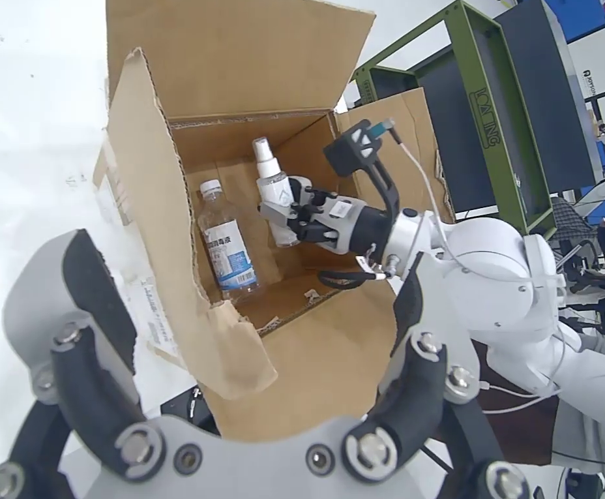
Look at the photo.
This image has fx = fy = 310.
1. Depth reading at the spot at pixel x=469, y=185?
132.0 cm.
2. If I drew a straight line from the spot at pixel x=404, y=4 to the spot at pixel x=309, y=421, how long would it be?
301.7 cm.
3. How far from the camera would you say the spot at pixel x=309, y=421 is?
30.3 cm.
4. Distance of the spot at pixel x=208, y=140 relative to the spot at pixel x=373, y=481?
38.2 cm.
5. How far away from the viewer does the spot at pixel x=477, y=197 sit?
131.5 cm.
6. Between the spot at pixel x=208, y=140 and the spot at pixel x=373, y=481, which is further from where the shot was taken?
The spot at pixel x=208, y=140.
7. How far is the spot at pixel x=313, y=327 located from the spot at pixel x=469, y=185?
121.0 cm.
